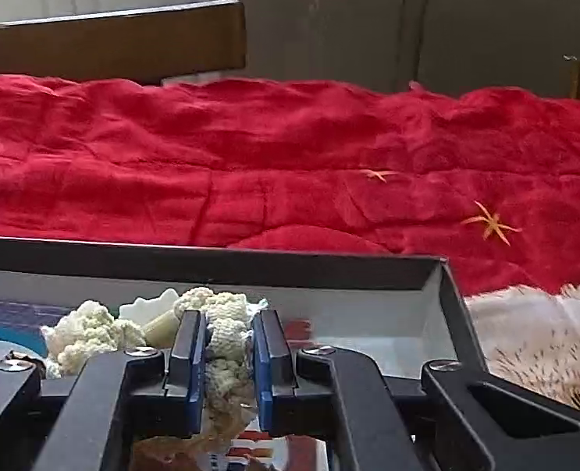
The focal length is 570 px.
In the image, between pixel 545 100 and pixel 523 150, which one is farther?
pixel 545 100

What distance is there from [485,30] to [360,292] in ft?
3.692

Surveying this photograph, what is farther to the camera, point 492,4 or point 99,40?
point 492,4

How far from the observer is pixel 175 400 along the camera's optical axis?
0.307ft

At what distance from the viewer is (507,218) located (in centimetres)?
29.5

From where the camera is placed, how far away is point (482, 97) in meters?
0.409

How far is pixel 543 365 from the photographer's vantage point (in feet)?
0.701

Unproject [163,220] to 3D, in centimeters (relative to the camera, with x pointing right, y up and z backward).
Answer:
(-6.2, 0.7, -28.2)

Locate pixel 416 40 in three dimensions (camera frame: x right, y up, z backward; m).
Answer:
(0.279, 0.412, -1.186)

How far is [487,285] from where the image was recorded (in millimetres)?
250

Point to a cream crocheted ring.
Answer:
[110, 333]

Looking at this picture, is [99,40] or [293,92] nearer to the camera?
[293,92]

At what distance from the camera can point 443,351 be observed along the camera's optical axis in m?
0.195

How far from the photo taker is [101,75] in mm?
571

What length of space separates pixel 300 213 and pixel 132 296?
0.362 ft

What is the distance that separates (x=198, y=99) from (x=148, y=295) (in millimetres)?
206

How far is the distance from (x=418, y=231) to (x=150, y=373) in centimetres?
20.4

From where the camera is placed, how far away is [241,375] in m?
0.133
